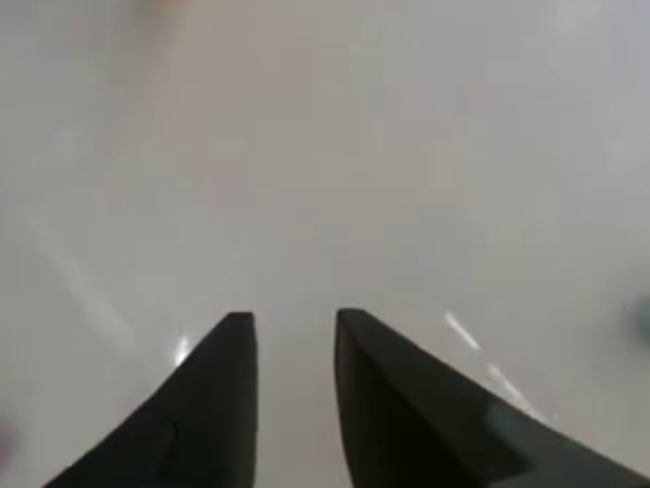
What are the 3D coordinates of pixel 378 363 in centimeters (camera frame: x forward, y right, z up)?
(8.7, 0.6, -1.4)

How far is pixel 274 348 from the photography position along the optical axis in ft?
0.875

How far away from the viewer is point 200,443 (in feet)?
0.212

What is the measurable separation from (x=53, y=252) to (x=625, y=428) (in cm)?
22.3

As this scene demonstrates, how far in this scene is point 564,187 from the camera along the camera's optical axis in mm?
279

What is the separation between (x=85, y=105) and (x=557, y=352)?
0.681 feet

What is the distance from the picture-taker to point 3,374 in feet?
0.861

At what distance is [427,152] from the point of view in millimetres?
281

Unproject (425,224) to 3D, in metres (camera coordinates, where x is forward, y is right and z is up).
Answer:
(0.276, 0.038, 0.008)

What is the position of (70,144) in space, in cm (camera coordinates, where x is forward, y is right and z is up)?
(27.9, -10.5, 4.1)

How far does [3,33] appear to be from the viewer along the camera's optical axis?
0.940ft

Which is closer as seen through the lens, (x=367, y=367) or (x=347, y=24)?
(x=367, y=367)

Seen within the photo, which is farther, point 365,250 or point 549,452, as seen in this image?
point 365,250

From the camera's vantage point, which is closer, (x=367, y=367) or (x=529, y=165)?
(x=367, y=367)

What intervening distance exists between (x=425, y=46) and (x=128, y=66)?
0.122 m

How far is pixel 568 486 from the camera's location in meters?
0.061

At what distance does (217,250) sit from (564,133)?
141 mm

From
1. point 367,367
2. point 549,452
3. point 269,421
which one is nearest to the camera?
point 549,452

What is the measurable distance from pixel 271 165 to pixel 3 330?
125mm

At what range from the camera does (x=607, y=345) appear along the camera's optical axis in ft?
0.884

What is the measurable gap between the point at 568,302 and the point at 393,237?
0.223 ft

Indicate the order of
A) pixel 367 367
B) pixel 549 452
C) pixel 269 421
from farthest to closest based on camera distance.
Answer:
pixel 269 421
pixel 367 367
pixel 549 452

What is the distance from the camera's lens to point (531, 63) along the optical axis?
0.288 meters
